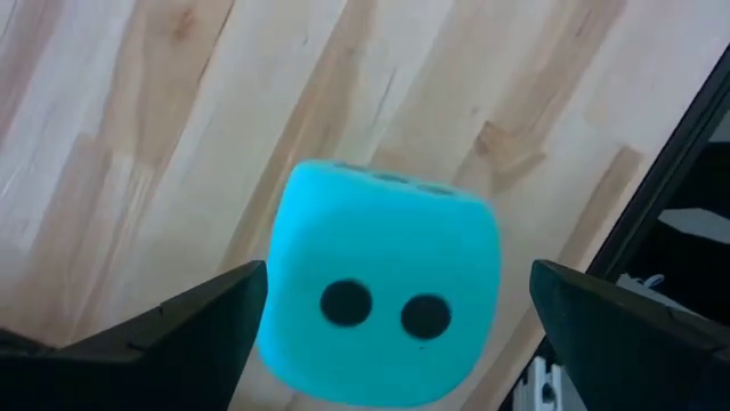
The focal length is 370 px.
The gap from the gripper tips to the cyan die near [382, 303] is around 11 millimeters.
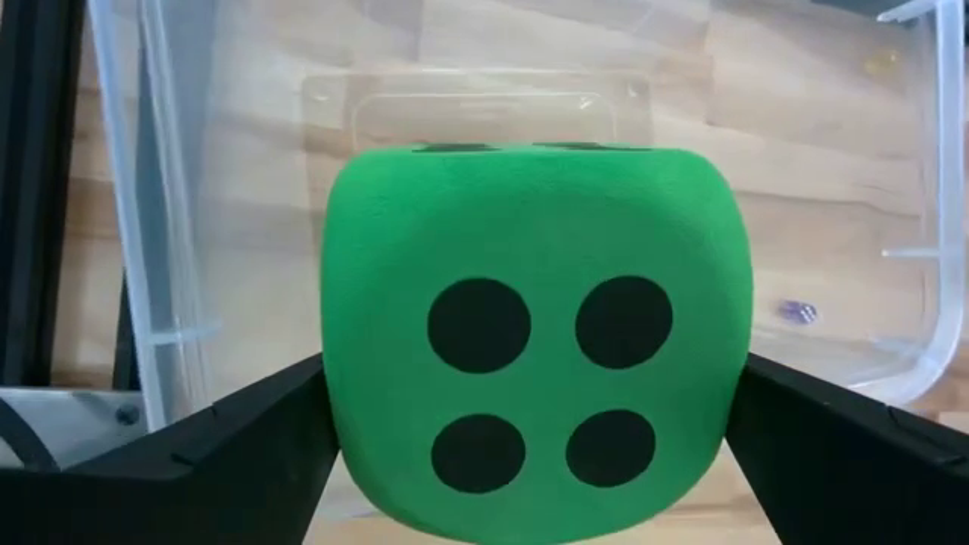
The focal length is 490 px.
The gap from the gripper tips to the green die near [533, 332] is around 30 millimeters.
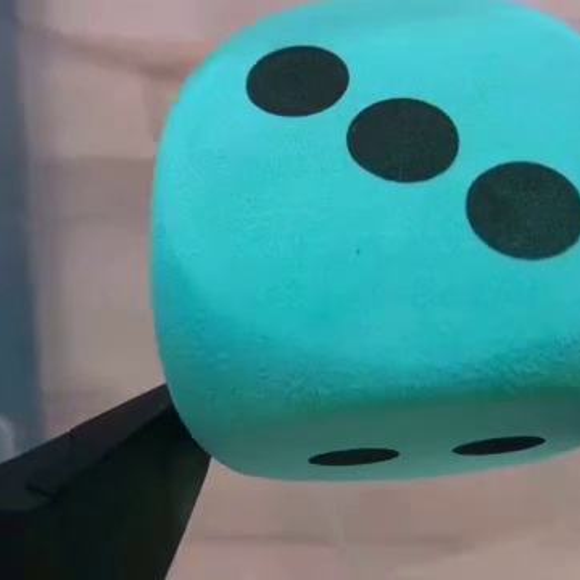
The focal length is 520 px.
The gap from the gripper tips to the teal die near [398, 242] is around 47 millimeters.
